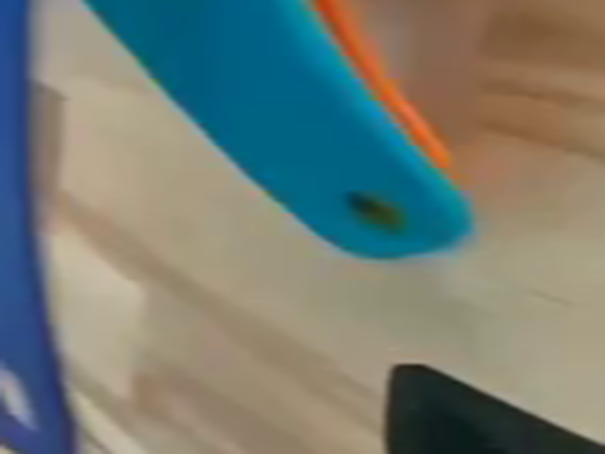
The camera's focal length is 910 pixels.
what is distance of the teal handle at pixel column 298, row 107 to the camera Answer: Close to 131 millimetres.
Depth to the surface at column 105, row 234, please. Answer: Somewhere near 251 millimetres.
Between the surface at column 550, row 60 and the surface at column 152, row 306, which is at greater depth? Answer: The surface at column 152, row 306.
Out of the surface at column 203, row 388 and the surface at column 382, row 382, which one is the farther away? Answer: Farther: the surface at column 203, row 388
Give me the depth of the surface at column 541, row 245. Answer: Roughly 154 millimetres.
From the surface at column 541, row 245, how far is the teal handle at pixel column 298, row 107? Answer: Roughly 48 millimetres in a straight line.
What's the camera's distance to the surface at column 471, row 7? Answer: The surface at column 471, row 7 sits about 160 millimetres away.
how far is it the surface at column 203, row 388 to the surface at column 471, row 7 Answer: About 111 millimetres apart.
